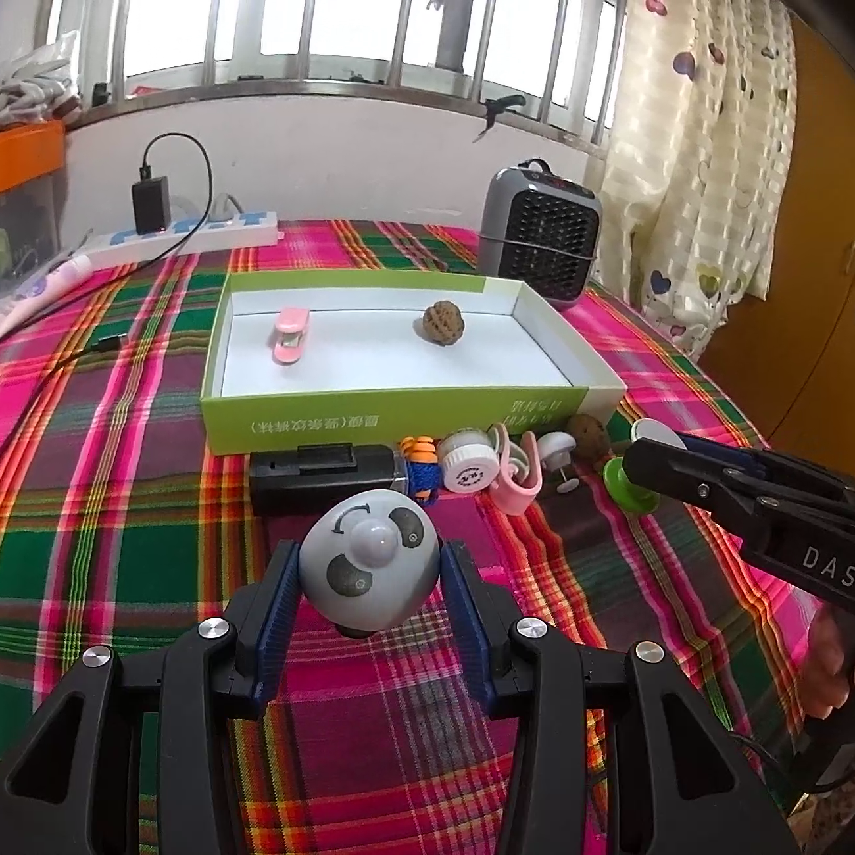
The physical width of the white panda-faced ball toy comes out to 4.3 cm.
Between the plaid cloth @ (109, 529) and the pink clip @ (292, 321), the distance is 15.5 cm.
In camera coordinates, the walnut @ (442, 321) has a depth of 25.9 cm.
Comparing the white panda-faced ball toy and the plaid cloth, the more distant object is the plaid cloth.
